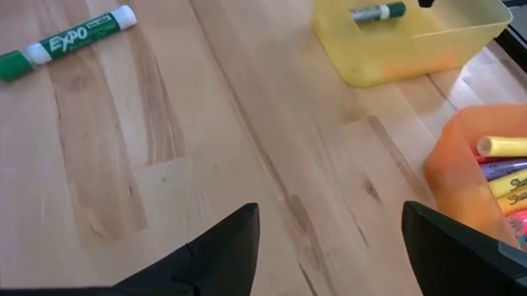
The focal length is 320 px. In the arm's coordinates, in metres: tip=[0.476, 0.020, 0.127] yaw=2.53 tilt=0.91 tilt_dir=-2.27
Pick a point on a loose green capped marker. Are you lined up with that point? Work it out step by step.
Loose green capped marker: pixel (61, 37)
Spot straight below the gripper: (300, 288)
Offset right in the image ~ -0.213 m
Offset up in the image ~ 0.192 m
Image right, in the arm's axes = (cos(yaw), sin(yaw)) = (cos(2.53), sin(2.53)) = (-0.819, 0.574)
Image up, in the arm's axes = (-sin(yaw), cos(yaw)) = (-0.574, -0.819)
Move = offset right * image right + offset up * image up = -0.213 * (-0.819, 0.574) + 0.192 * (-0.574, -0.819) = (0.064, -0.280) m
Target = tip + move = (0.476, 0.020) + (0.064, -0.280) = (0.540, -0.260) m
Length of the move = sqrt(0.064**2 + (-0.280)**2) = 0.287 m
Lined up (within 0.02 m)? 0.287 >= 0.02, so no
